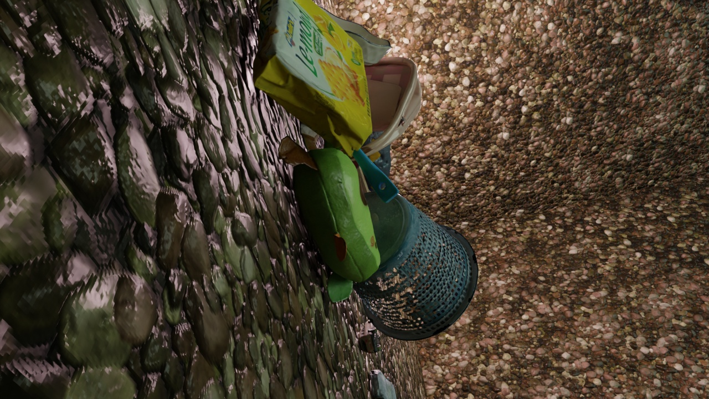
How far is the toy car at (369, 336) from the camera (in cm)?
93.1
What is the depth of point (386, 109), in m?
0.809
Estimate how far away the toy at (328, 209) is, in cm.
66.9
